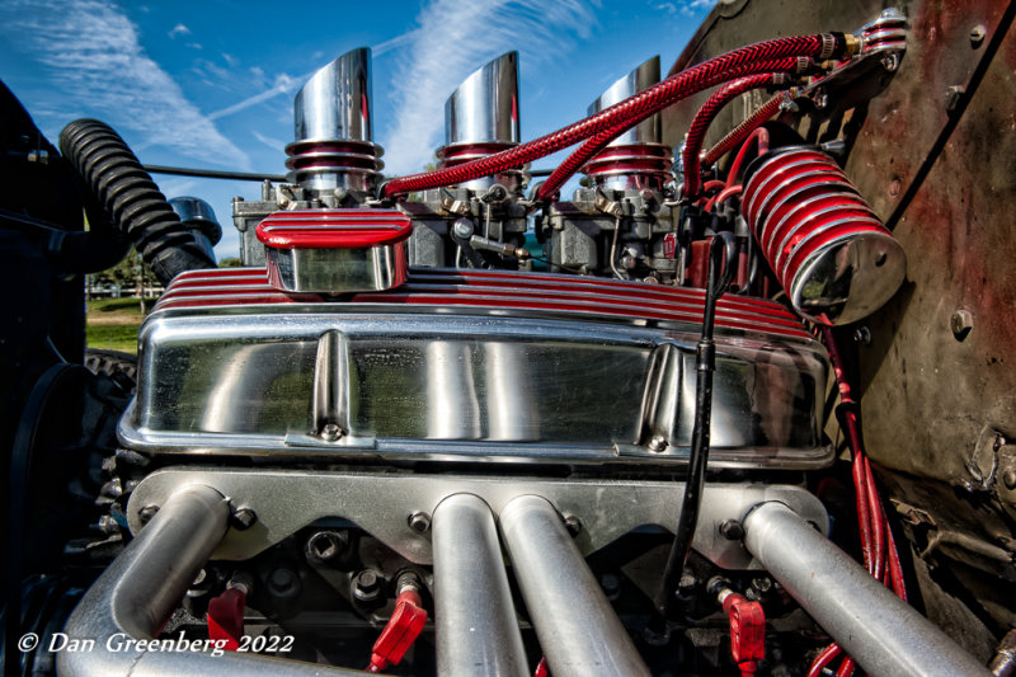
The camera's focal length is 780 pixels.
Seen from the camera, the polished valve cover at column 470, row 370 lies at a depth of 53 centimeters.
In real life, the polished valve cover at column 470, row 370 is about 47 centimeters long.
